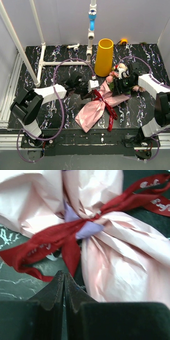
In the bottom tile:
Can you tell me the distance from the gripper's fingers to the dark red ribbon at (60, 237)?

3.7 cm.

